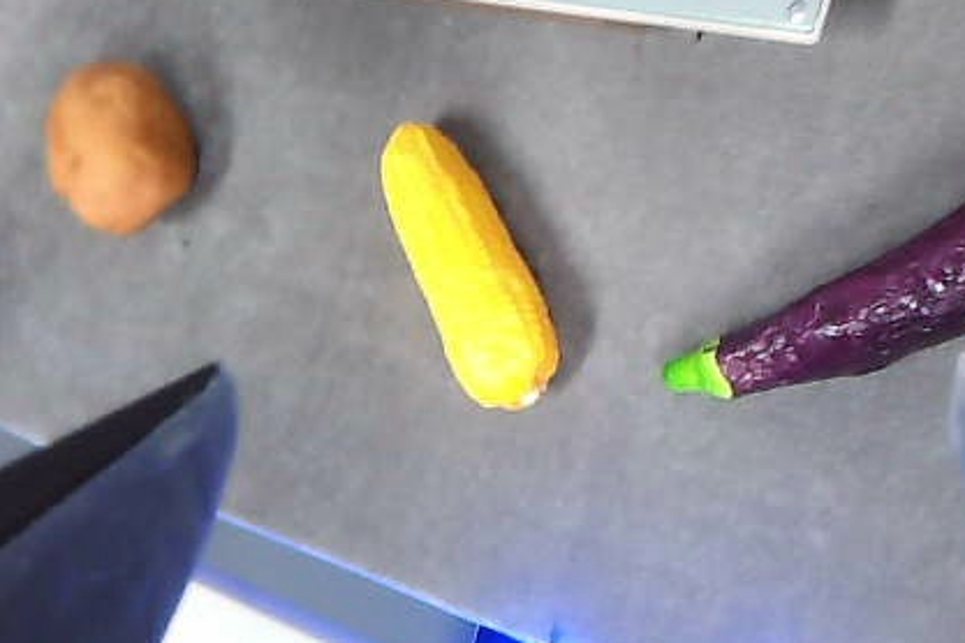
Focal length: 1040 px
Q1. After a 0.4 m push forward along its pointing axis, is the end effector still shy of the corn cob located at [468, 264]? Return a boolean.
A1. False

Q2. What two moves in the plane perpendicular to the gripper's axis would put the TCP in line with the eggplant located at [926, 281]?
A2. Right: 0.109 m, then down: 0.086 m.

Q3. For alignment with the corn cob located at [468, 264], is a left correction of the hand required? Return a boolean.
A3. True

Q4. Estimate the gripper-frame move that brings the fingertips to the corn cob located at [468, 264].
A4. Left: 0.055 m, then down: 0.107 m, then forward: 0.263 m.

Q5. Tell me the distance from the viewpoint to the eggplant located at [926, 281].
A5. Roughly 0.357 m.

